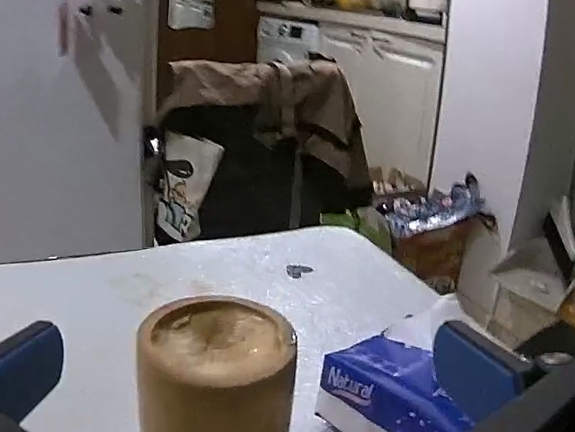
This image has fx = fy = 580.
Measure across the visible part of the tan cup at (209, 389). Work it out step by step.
Actual size ≈ 6.4 cm
Endpoints: (137, 389), (294, 389)
Size in pixels = 294 - 137 = 157 px
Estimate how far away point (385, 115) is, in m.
2.140
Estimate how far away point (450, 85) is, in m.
1.761
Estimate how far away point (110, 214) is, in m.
1.167
